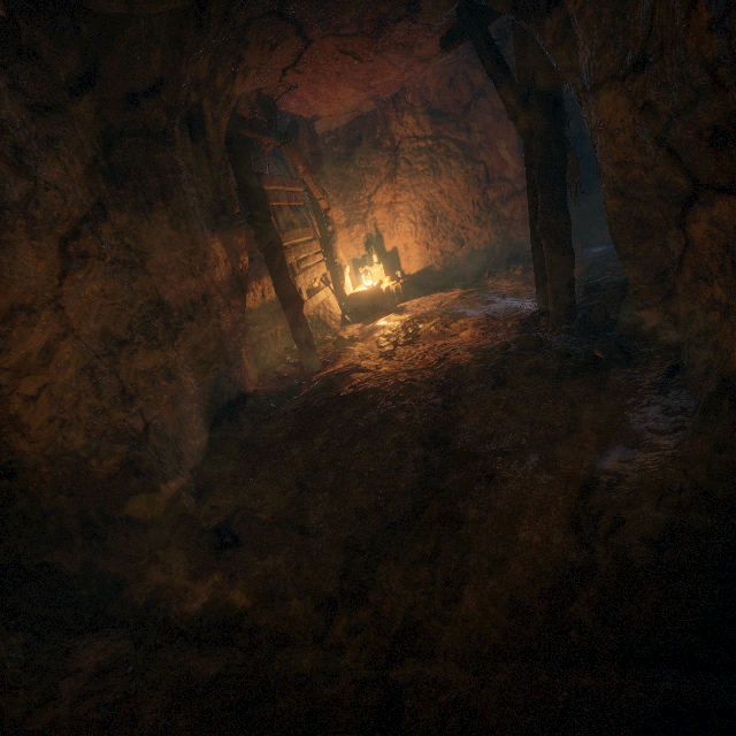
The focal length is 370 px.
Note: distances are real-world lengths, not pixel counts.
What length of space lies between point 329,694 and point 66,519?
2.33 meters

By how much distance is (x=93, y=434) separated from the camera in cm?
310

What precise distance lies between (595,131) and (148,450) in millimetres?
5458

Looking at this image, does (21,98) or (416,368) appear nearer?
(21,98)

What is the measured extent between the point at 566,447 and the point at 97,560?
3.90m

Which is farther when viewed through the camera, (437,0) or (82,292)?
(437,0)

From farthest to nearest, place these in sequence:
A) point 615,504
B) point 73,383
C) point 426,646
point 73,383, point 615,504, point 426,646

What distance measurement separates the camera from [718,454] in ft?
7.05

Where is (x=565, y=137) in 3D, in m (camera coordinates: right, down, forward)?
(2.58, -3.01, 4.80)

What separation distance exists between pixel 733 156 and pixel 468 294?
18.2 feet

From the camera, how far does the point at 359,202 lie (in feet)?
33.4

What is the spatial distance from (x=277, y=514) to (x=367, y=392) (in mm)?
2011

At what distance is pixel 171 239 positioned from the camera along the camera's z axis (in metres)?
4.65

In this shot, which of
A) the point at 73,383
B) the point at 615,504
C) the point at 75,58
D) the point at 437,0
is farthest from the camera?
the point at 437,0

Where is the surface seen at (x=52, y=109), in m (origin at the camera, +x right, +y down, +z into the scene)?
(-2.91, -2.38, 3.39)

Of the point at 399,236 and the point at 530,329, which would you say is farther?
the point at 399,236

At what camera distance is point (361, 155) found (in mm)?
9703

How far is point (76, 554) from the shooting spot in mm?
2824

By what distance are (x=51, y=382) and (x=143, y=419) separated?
991mm

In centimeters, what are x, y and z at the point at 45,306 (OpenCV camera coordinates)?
(-270, -52, 308)

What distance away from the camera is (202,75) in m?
4.64

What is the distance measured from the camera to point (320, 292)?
802 centimetres

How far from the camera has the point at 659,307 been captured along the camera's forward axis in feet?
13.6
